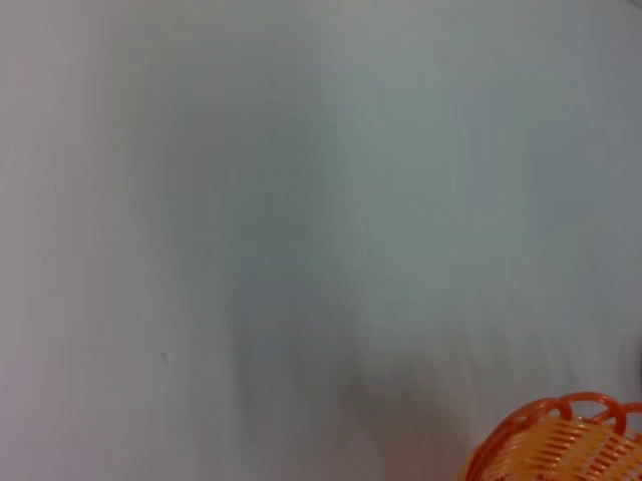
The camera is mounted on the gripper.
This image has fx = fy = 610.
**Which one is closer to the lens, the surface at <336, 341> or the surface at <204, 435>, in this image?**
surface at <204, 435>

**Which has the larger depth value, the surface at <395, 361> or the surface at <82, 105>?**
surface at <395, 361>

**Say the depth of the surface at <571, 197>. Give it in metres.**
0.387

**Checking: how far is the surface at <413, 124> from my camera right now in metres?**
0.308

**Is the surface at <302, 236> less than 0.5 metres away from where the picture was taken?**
Yes

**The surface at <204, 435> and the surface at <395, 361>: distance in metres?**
0.092

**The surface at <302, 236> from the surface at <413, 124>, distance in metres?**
0.102

